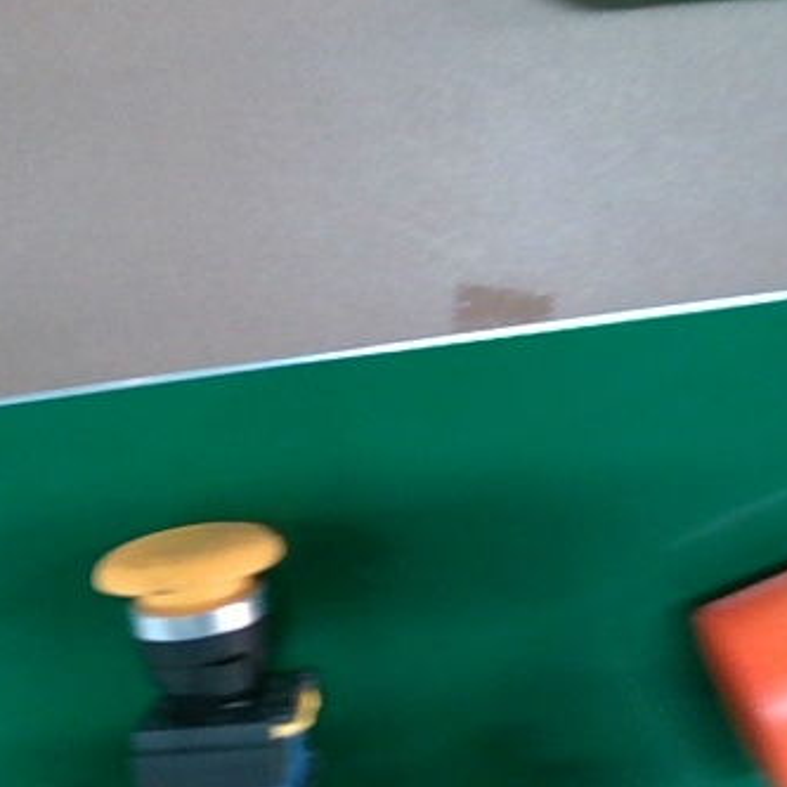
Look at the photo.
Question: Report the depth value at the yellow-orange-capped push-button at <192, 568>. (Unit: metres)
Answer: 0.189

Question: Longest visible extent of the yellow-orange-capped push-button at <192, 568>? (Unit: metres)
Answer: 0.041

